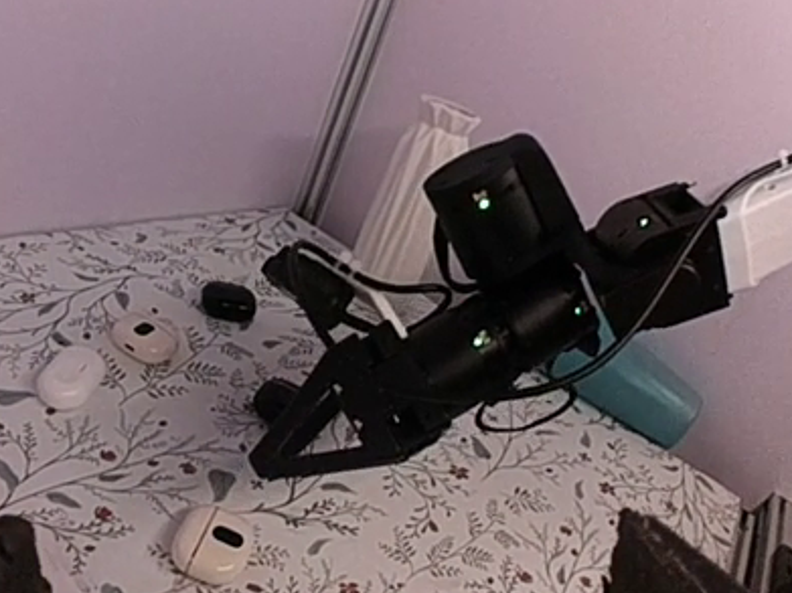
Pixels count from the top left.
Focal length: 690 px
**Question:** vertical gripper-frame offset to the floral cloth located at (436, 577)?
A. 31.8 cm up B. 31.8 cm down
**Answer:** B

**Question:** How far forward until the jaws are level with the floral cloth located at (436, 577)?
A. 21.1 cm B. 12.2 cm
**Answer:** A

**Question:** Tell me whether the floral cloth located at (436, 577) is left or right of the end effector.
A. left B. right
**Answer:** B

